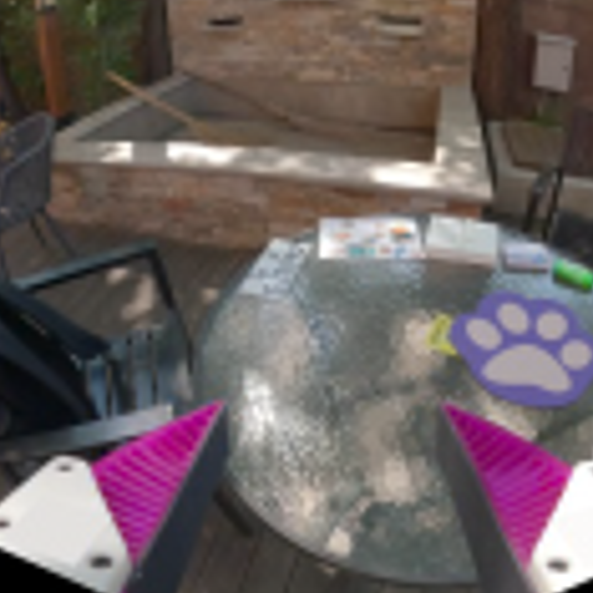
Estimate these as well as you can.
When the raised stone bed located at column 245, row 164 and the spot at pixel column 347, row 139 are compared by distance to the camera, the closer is the raised stone bed located at column 245, row 164.
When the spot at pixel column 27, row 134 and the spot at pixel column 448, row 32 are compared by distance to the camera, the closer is the spot at pixel column 27, row 134.
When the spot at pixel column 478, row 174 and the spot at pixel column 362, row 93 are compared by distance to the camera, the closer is the spot at pixel column 478, row 174.
